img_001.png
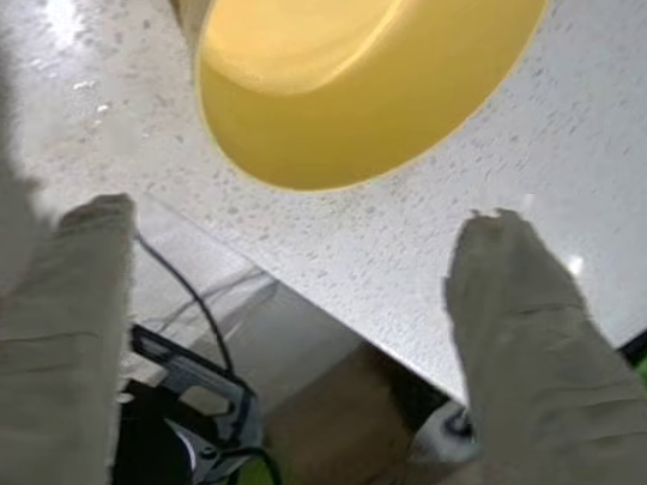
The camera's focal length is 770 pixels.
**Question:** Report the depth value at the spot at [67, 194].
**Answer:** Somewhere near 29.0 centimeters.

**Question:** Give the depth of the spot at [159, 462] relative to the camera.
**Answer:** That's 42.2 centimeters.

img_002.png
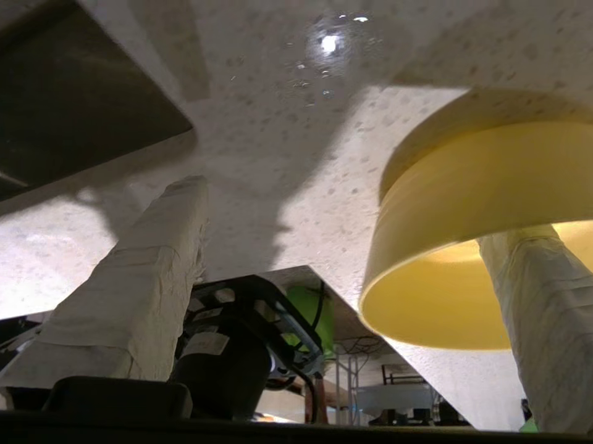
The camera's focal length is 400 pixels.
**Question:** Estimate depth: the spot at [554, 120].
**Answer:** Its depth is about 14.0 centimeters.

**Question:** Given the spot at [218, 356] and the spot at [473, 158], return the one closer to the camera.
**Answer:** The spot at [473, 158].

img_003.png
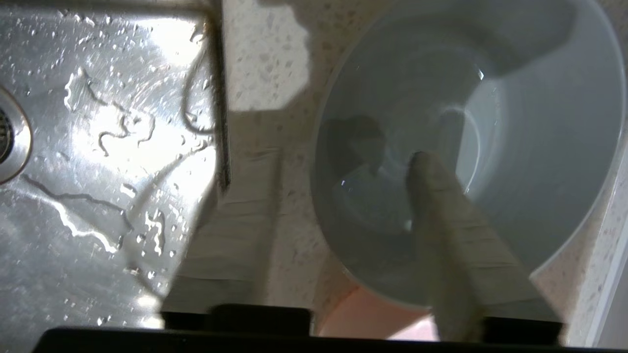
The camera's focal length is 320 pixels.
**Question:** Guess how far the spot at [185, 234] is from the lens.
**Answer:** 35.6 centimeters, roughly.

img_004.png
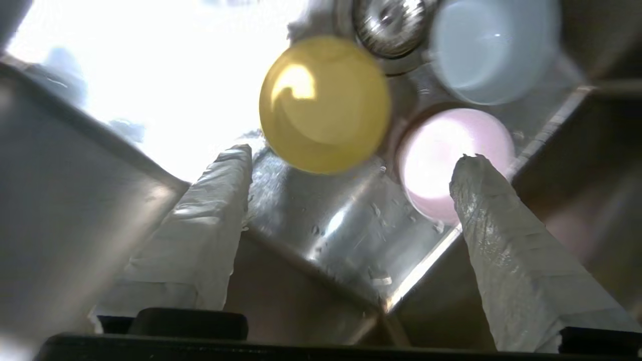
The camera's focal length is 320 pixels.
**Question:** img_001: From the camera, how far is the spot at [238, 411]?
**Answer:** That's 47.1 centimeters.

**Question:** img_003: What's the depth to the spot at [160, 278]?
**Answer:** I'd say 36.3 centimeters.

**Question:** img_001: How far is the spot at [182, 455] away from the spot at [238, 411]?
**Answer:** Somewhere around 5.0 centimeters.

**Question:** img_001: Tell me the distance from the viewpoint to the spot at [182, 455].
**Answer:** About 43.5 centimeters from the camera.

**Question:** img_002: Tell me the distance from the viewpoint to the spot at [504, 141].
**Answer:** 13.5 centimeters or so.

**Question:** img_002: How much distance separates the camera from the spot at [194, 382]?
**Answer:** About 35.2 centimeters.

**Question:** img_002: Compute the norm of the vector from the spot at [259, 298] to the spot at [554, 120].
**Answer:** 30.0 centimeters

